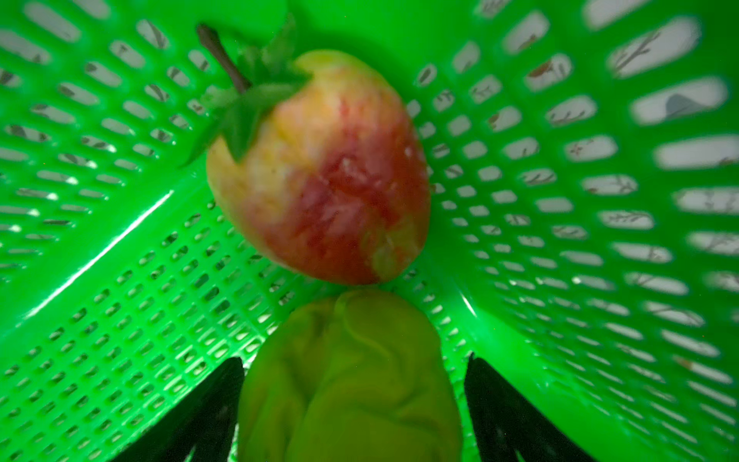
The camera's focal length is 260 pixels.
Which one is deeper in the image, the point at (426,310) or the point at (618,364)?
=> The point at (426,310).
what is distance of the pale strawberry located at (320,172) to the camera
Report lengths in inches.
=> 2.3 in.
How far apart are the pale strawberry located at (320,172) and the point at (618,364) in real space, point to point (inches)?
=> 3.9 in.
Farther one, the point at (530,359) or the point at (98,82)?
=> The point at (530,359).
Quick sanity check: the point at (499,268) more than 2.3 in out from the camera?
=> Yes.
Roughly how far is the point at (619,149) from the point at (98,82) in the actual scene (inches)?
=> 4.2 in.
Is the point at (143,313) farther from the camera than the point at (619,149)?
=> Yes.
